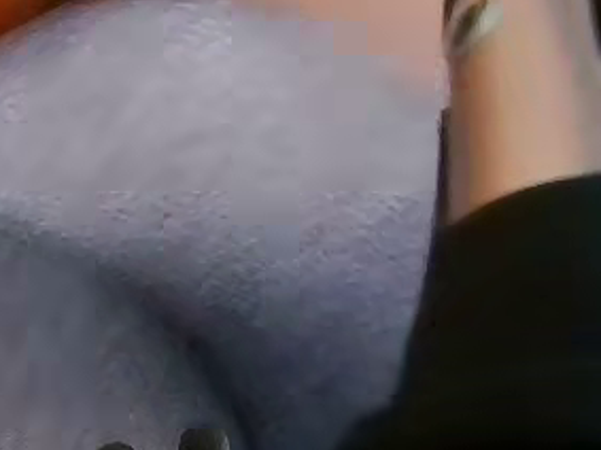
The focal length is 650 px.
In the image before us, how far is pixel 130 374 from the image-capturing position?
1.919 feet

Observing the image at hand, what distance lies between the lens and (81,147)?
53.8cm

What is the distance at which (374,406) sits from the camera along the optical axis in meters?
0.705

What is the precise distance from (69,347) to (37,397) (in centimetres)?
7.6

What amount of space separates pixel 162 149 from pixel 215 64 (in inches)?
3.31

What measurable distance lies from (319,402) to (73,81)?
42.6 cm

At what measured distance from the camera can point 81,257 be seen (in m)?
0.622

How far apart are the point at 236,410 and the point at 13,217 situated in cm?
34.6

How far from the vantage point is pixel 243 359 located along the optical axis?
74.3 cm

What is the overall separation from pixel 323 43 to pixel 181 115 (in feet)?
0.498

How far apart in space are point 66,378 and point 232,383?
278 millimetres

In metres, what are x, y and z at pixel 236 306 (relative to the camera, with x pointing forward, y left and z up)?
(0.726, 0.069, -0.091)

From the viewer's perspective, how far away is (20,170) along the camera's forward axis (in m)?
0.520

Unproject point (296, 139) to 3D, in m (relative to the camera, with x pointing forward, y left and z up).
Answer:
(0.654, 0.006, 0.081)

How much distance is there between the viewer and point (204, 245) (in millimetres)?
674

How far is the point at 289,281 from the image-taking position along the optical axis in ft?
2.361

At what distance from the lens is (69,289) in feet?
1.891

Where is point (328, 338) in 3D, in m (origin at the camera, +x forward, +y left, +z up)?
(0.729, -0.030, -0.126)
